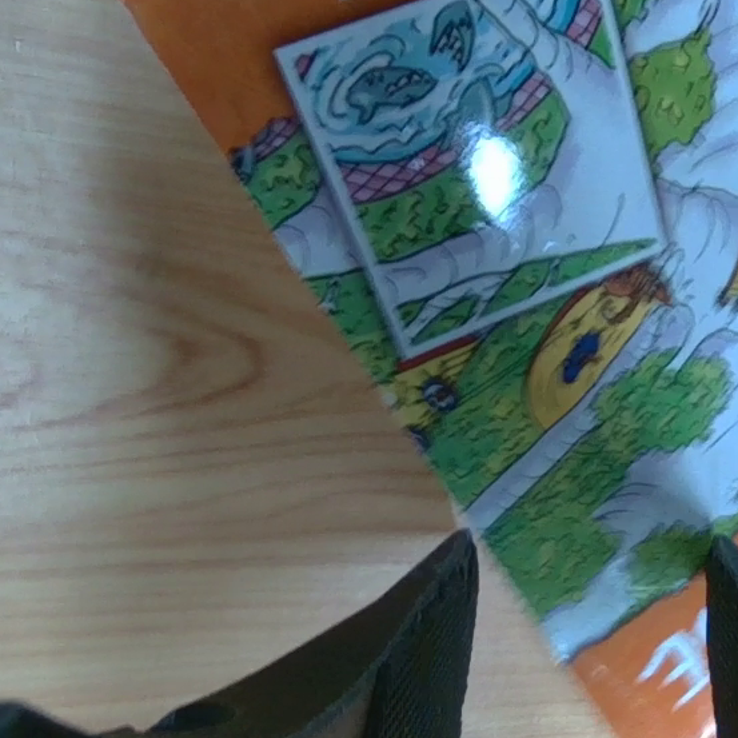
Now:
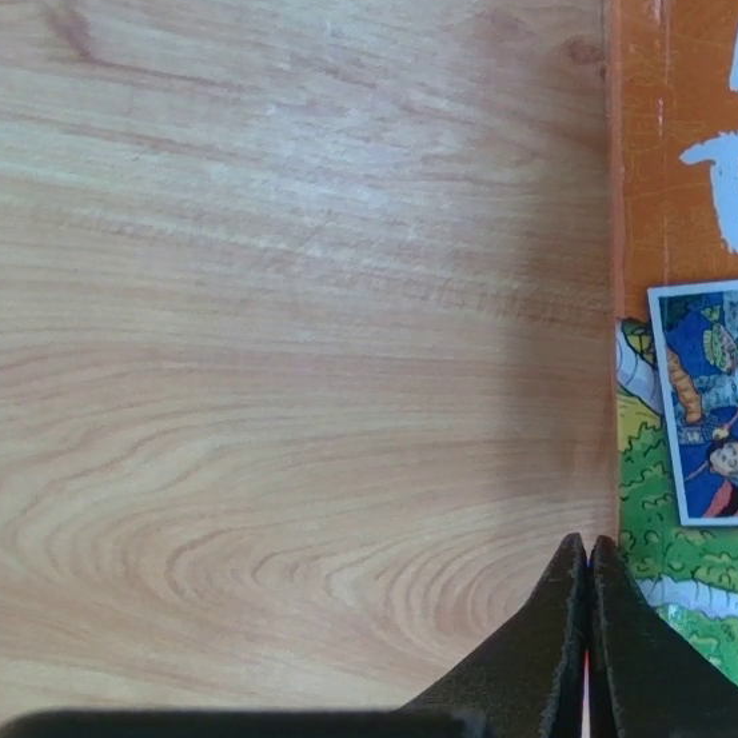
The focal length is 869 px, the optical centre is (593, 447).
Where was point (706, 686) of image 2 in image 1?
on the gripper
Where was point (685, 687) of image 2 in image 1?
on the gripper
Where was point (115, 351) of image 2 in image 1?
out of view
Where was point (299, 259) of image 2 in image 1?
out of view
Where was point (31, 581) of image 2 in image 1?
out of view
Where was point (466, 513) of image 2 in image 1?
out of view
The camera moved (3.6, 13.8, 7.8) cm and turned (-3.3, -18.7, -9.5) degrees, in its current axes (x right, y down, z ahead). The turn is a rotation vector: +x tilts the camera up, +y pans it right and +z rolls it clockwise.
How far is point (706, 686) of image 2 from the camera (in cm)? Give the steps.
In image 1: it moves with the camera, so can't triangulate
Depth ~ 8.7 cm
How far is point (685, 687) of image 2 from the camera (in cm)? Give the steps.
In image 1: it moves with the camera, so can't triangulate
Depth ~ 8.5 cm
